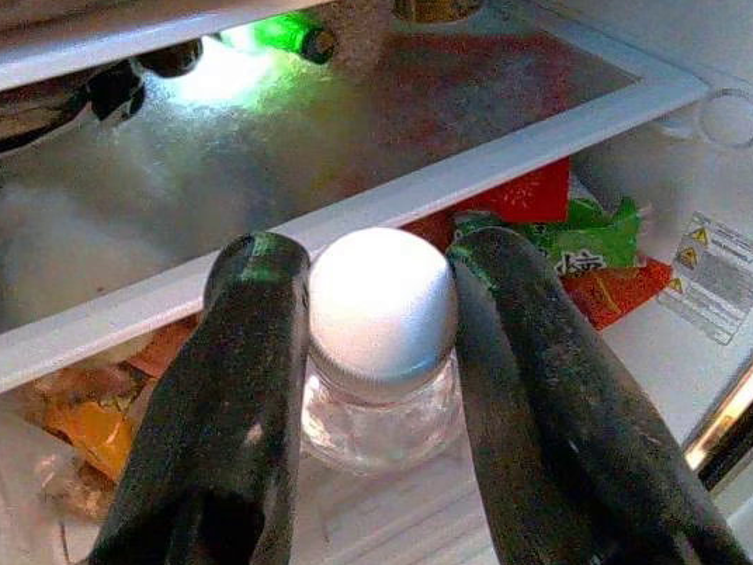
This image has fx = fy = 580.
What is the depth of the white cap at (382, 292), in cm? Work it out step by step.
Real size ≈ 2.9 cm
Endpoints: (380, 228), (387, 400)
Size in pixels = √((387 − 380)² + (400 − 228)²) = 172 px
Depth = focal length × real size / size in pixels = 580 × 2.9 / 172 = 9.8 cm
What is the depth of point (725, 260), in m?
0.48
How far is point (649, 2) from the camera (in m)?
0.44
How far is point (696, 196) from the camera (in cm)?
47.5
